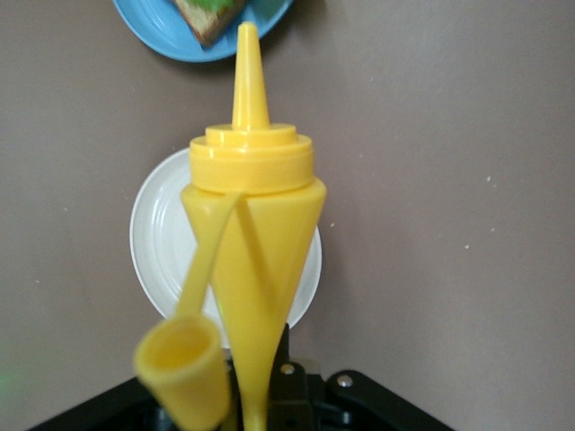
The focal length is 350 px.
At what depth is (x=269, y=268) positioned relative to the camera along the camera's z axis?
0.102 meters

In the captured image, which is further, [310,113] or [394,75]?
[310,113]

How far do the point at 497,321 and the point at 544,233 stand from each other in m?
0.087

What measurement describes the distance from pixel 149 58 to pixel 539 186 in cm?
36.0

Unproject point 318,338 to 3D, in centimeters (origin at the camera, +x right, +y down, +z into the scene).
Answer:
(2.9, 12.2, 35.0)

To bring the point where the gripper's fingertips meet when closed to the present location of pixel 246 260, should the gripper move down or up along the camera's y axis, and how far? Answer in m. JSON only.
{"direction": "up", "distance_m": 0.047}

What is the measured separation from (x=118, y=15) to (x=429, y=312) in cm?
40.4

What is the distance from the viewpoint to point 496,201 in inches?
11.23

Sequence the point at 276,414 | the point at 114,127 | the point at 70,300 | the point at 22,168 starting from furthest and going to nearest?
the point at 70,300, the point at 22,168, the point at 114,127, the point at 276,414

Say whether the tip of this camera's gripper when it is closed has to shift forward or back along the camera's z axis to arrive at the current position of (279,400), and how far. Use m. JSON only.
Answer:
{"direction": "back", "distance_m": 0.067}

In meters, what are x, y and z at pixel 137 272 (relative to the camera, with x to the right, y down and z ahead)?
(-0.156, 0.057, 0.355)

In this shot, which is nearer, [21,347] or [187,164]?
[187,164]

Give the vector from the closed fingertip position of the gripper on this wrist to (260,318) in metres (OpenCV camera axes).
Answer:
(0.002, -0.028, -0.056)

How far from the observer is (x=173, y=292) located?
0.360 metres

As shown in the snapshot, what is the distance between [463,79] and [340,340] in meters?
0.258

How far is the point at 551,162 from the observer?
270 mm

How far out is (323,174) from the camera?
0.314m

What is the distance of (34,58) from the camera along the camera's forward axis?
35.6 centimetres

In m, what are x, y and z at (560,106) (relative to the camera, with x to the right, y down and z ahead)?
(0.205, -0.084, 0.261)

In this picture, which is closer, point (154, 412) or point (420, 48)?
point (154, 412)

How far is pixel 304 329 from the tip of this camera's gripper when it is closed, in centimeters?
19.7

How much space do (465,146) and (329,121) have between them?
0.114 m

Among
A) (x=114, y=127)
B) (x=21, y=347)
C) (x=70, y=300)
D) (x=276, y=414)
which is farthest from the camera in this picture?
(x=21, y=347)

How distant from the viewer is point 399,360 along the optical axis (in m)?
0.335

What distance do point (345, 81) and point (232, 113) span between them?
0.106 m

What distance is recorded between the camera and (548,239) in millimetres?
282

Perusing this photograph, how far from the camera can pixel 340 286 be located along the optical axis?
33.3 centimetres
